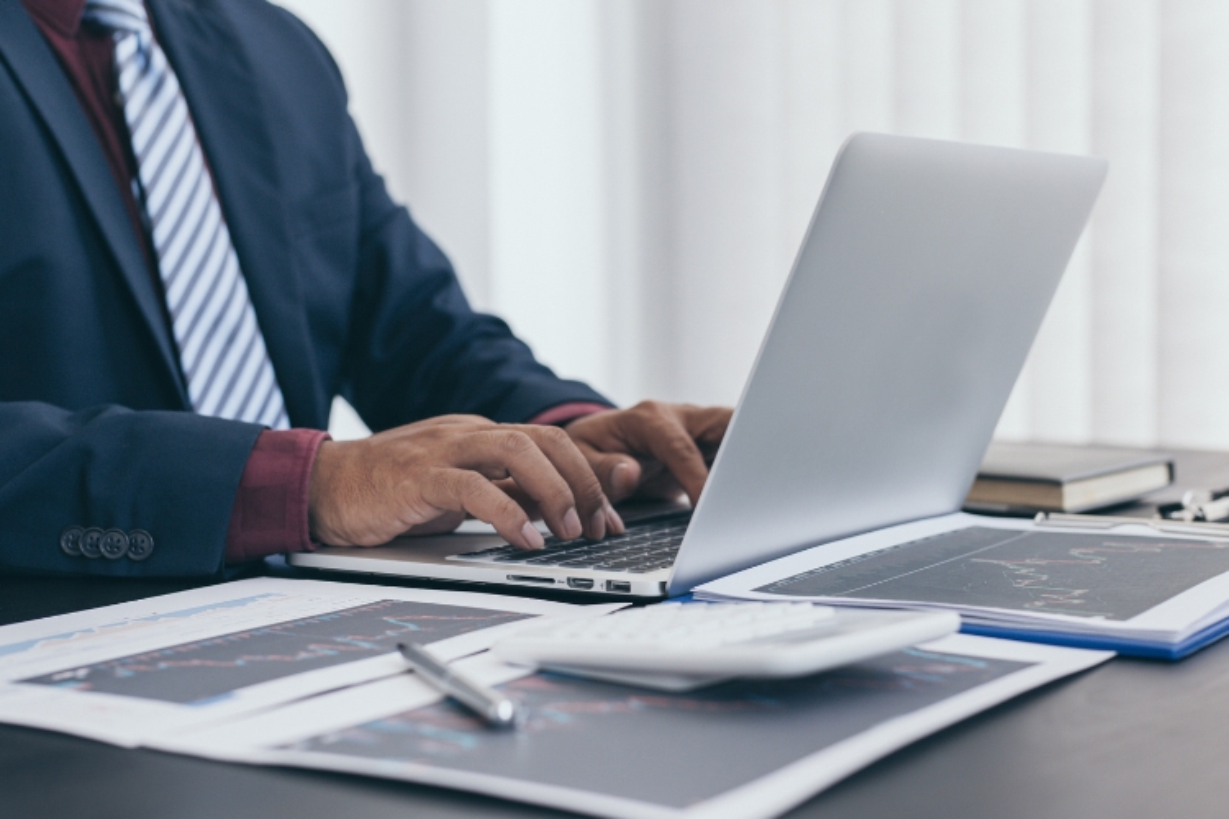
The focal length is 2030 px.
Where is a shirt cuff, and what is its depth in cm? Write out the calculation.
Position in the image: (274, 497)
Opposite edges: (251, 559), (297, 429)
Size in the image = √((297 - 251)² + (559 - 429)²) = 138 px
True size ≈ 7.7 cm
Distance = focal length × true size / size in the image = 2030 × 7.7 / 138 = 113.3 cm
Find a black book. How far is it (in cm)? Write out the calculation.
Position in the image: (1064, 477)
Opposite edges: (974, 484), (1172, 470)
Size in the image = √((1172 - 974)² + (484 - 470)²) = 198 px
True size ≈ 13.1 cm
Distance = focal length × true size / size in the image = 2030 × 13.1 / 198 = 134.3 cm
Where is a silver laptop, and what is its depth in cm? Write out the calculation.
Position in the image: (839, 377)
Opposite edges: (315, 567), (1102, 167)
Size in the image = √((1102 - 315)² + (567 - 167)²) = 883 px
True size ≈ 46.3 cm
Distance = focal length × true size / size in the image = 2030 × 46.3 / 883 = 106.4 cm
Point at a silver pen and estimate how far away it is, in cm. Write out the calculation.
Position in the image: (461, 687)
Opposite edges: (397, 646), (515, 723)
Size in the image = √((515 - 397)² + (723 - 646)²) = 141 px
True size ≈ 5.7 cm
Distance = focal length × true size / size in the image = 2030 × 5.7 / 141 = 82.1 cm
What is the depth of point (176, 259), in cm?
150.5
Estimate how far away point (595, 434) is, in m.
1.401
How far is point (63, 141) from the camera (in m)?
1.423
